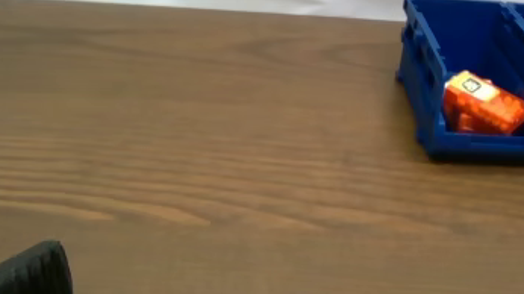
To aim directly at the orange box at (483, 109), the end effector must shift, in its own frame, down.
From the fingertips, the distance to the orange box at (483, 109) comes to 32cm.
